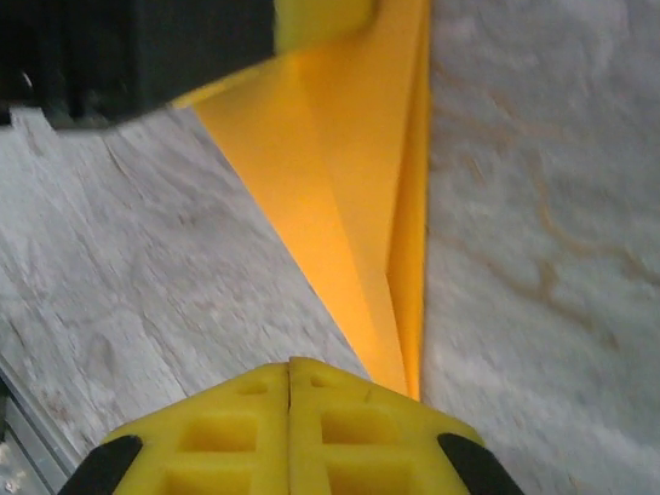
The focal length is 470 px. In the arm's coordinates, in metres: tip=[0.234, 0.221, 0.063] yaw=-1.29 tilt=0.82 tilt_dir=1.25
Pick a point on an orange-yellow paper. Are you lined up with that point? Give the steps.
Orange-yellow paper: pixel (322, 126)
Spot straight below the gripper: (408, 328)
Error right in the image ≈ -0.027 m
Error up in the image ≈ 0.058 m
Image right, in the arm's axes = (cos(yaw), sin(yaw)) = (cos(-1.29), sin(-1.29)) = (0.277, -0.961)
Image up, in the arm's axes = (-sin(yaw), cos(yaw)) = (0.961, 0.277)
Move = error right · image right + error up · image up = -0.027 · (0.277, -0.961) + 0.058 · (0.961, 0.277) = (0.048, 0.042) m
New position = tip + move = (0.234, 0.221) + (0.048, 0.042) = (0.282, 0.263) m
Length of the move = √(0.048² + 0.042²) = 0.064 m
Lined up (within 0.02 m)? 0.064 ≥ 0.02, so no
